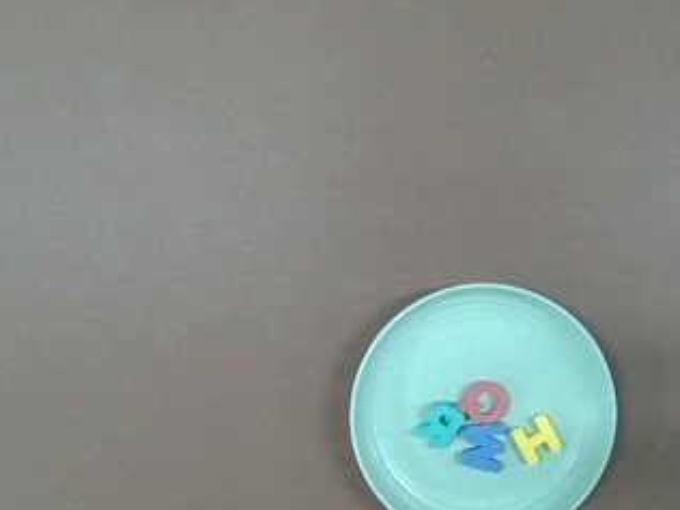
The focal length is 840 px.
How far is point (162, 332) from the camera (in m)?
0.643
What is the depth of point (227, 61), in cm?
62.8
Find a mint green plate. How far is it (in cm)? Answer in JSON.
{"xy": [472, 332], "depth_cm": 63.8}
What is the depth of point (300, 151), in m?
0.633
